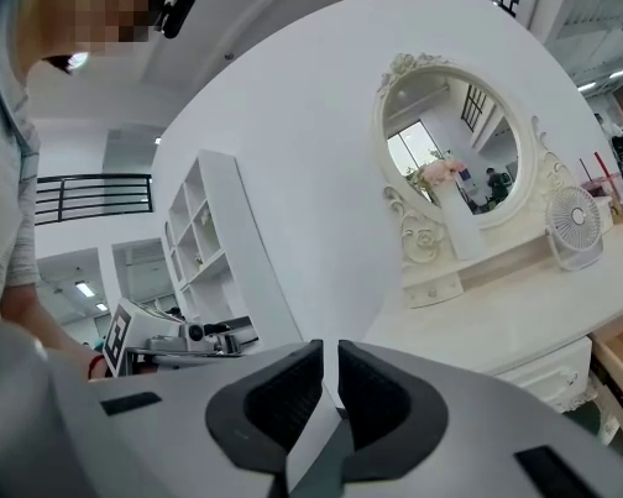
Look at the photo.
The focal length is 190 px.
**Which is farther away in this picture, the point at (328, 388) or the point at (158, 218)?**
The point at (158, 218).

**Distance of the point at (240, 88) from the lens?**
1074mm.

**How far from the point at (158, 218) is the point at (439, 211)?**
3343mm.

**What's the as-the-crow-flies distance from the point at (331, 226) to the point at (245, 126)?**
913mm.

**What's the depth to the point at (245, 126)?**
1070mm.

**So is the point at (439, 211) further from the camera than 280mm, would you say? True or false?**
True.

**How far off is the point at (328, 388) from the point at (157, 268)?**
5309mm.

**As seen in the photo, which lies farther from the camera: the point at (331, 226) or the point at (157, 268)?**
The point at (157, 268).

